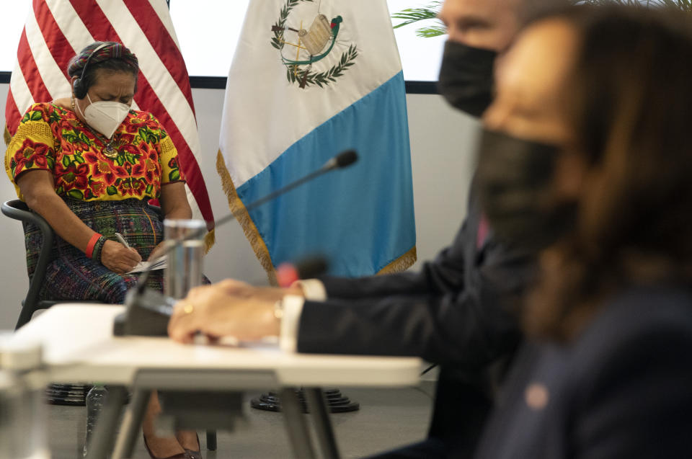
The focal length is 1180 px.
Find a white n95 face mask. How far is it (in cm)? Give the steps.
Location: (105, 115)
Edge pixels: (81, 114), (127, 115)
Size in the image = sqrt((127 - 81)**2 + (115 - 114)**2) = 46 px
Physical size ~ 11.2 cm
Depth = focal length * physical size / size in the image = 1180 * 11.2 / 46 = 287.3 cm
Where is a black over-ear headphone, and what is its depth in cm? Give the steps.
Location: (80, 80)
Edge pixels: (75, 96), (102, 43)
Size in the image = sqrt((102 - 75)**2 + (96 - 43)**2) = 59 px
Physical size ~ 15.0 cm
Depth = focal length * physical size / size in the image = 1180 * 15.0 / 59 = 300.0 cm
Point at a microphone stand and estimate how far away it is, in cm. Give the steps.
Location: (161, 305)
Edge pixels: (113, 333), (355, 161)
Size in the image = sqrt((355 - 113)**2 + (333 - 161)**2) = 297 px
Physical size ~ 44.0 cm
Depth = focal length * physical size / size in the image = 1180 * 44.0 / 297 = 174.8 cm
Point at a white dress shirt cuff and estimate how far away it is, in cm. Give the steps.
Location: (290, 322)
Edge pixels: (287, 351), (294, 295)
Size in the image = sqrt((294 - 287)**2 + (351 - 295)**2) = 56 px
Physical size ~ 8.0 cm
Depth = focal length * physical size / size in the image = 1180 * 8.0 / 56 = 168.6 cm
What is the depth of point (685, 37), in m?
1.271
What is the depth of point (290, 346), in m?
1.657
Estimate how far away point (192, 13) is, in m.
3.959
